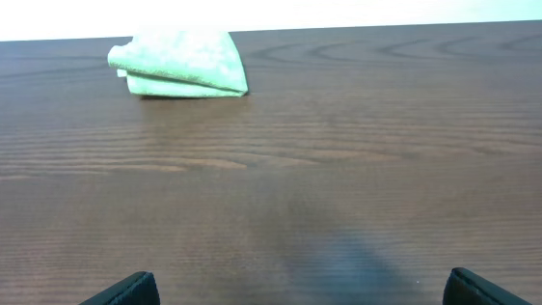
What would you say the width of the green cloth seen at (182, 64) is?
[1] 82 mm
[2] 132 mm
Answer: 1
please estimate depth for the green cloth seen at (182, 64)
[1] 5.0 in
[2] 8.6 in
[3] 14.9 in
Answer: 3
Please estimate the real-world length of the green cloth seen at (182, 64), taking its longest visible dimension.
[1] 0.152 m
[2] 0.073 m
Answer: 1
